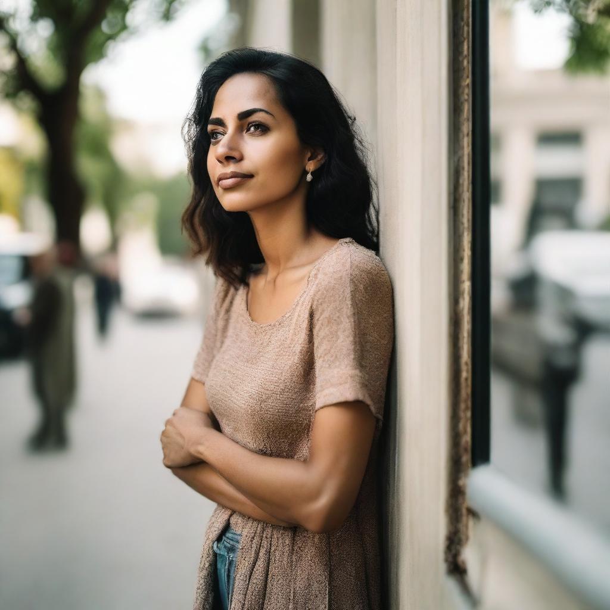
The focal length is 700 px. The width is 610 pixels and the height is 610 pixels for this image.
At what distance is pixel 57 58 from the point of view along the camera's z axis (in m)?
8.62

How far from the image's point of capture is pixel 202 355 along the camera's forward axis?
203cm

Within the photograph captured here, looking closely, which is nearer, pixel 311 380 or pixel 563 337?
pixel 311 380

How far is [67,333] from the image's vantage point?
7551 millimetres

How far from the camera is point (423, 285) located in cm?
134

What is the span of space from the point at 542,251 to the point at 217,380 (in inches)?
321

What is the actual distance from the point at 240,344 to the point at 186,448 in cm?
30

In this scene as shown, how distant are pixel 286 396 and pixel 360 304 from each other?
0.26 meters

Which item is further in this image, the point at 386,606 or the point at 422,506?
the point at 386,606

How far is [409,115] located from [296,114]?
0.43 meters

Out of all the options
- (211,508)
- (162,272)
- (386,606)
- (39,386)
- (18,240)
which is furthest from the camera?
(162,272)

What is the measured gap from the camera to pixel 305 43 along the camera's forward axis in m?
3.39

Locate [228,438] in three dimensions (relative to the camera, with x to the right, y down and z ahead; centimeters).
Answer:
(-18, 32, 168)

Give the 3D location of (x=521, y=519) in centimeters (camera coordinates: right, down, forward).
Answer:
(31, 31, 102)

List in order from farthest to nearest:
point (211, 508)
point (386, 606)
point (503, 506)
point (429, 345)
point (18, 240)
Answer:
point (18, 240) → point (211, 508) → point (386, 606) → point (429, 345) → point (503, 506)

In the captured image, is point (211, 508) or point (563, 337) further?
point (563, 337)

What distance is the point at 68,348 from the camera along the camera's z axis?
7.68 metres

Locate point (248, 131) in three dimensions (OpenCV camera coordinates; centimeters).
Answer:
(-14, -44, 176)

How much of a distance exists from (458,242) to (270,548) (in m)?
0.83

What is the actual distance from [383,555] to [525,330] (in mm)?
8883

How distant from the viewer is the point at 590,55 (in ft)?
9.20

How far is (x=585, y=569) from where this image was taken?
0.85 metres

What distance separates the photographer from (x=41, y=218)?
33625 mm
